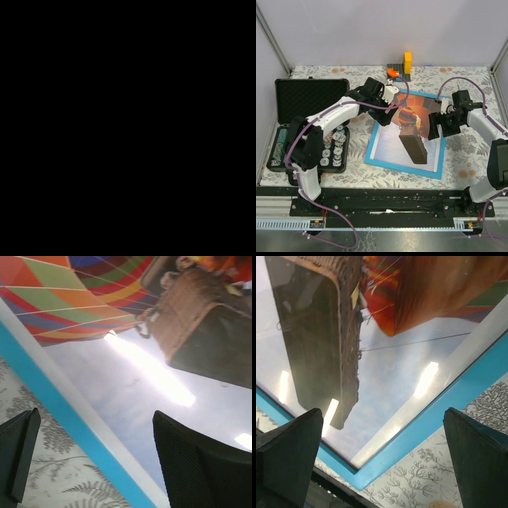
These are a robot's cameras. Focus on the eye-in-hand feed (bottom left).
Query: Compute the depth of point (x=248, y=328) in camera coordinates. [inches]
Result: The camera is 9.5 in from point (x=248, y=328).
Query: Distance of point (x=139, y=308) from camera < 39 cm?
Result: yes
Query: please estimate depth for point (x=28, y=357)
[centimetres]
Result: I'd say 21.1 cm.
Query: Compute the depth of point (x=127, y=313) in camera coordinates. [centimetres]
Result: 21.8 cm or so.
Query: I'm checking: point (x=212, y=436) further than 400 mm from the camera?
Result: no
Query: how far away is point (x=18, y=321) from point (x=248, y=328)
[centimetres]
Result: My estimate is 22.7 cm.
